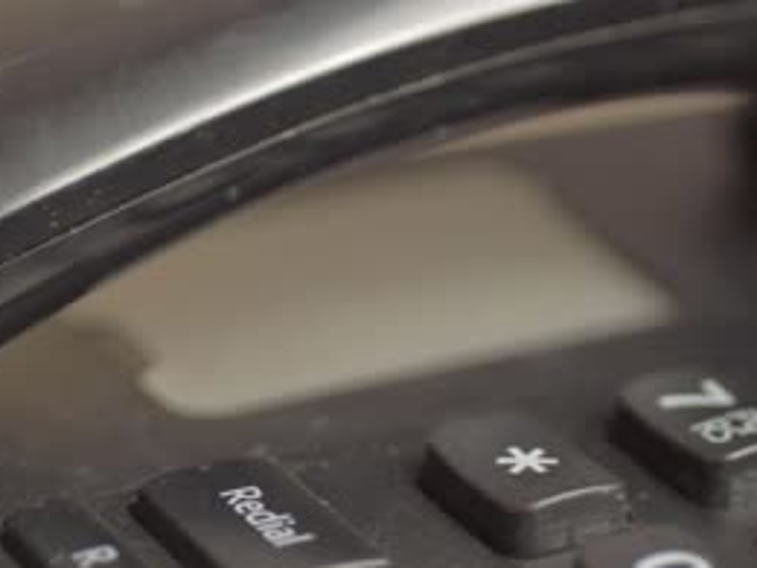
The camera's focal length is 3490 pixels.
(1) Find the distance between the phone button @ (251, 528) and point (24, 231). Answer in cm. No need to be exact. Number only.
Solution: 2
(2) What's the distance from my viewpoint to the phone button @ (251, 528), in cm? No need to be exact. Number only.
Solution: 21
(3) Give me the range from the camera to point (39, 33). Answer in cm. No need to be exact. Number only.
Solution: 22
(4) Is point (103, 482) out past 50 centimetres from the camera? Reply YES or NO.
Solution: NO.
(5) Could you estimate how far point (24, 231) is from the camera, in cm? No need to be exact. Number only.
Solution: 21
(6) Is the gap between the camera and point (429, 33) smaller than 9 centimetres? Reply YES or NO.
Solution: NO.
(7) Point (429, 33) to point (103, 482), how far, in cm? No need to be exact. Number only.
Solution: 4
